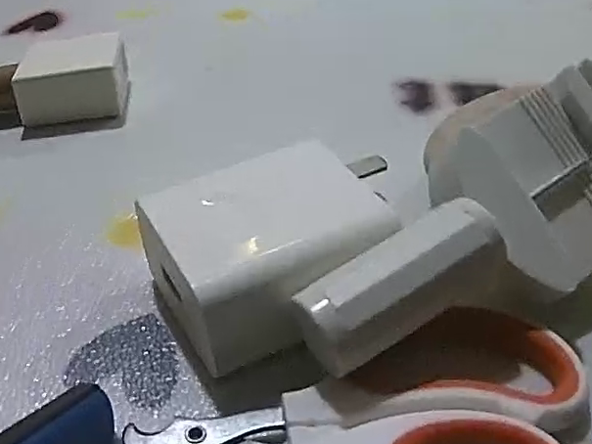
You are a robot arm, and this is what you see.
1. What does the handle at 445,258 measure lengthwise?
4.7 cm
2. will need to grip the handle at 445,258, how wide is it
1.9 cm
